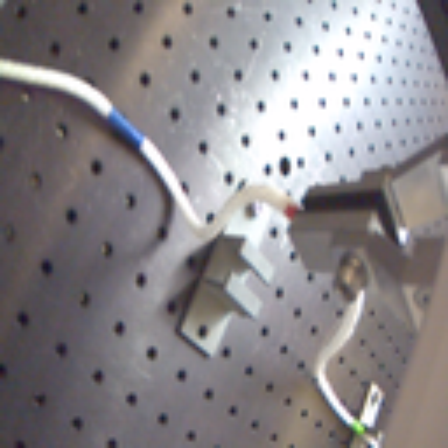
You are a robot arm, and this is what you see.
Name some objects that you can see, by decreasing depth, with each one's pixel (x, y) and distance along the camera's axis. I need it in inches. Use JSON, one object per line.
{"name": "small metal bracket", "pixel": [372, 404], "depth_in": 13.8}
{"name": "small metal bracket", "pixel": [222, 292], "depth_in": 8.5}
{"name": "white cable", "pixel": [8, 71], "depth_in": 6.2}

